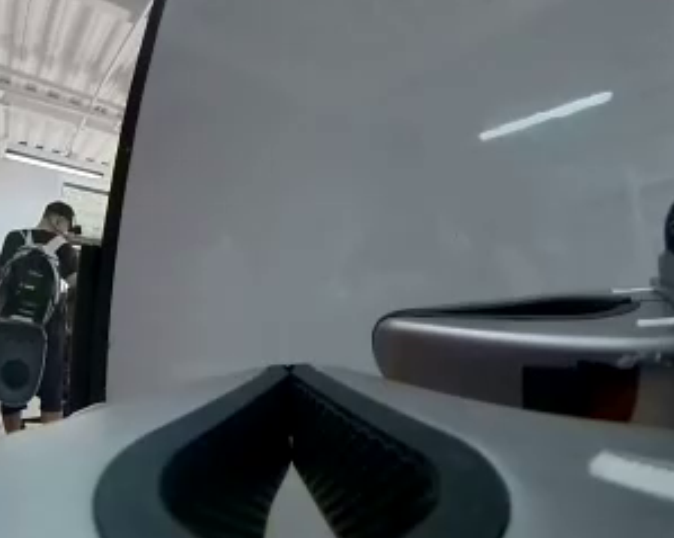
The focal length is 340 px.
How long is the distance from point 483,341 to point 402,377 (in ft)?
0.108

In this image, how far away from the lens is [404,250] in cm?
35.2

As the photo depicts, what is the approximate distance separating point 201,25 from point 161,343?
0.411 metres

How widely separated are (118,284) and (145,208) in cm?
9.0

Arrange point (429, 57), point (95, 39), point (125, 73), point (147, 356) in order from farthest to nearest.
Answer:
point (125, 73), point (95, 39), point (429, 57), point (147, 356)

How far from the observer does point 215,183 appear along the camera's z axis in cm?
34.2

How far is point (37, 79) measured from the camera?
2.073 m

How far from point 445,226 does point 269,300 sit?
0.651 feet

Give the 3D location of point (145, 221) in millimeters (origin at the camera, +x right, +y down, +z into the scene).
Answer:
(-208, -47, 331)

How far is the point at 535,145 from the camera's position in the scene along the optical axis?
0.379 m

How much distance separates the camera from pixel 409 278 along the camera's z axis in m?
0.349

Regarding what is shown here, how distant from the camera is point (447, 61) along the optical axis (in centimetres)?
38.2

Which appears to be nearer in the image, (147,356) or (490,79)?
(147,356)

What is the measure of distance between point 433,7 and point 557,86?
0.668 feet

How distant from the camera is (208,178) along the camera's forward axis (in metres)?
0.342

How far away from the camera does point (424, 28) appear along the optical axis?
38.5 cm

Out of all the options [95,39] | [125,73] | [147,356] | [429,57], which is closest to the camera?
[147,356]

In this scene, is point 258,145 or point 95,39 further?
point 95,39

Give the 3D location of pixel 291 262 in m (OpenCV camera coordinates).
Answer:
(-0.045, -0.006, 0.342)

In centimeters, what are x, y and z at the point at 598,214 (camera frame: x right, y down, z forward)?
(32.4, -5.4, 37.5)

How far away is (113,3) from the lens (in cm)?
138.9

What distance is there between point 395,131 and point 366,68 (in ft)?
0.306

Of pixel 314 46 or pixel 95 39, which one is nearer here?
pixel 314 46
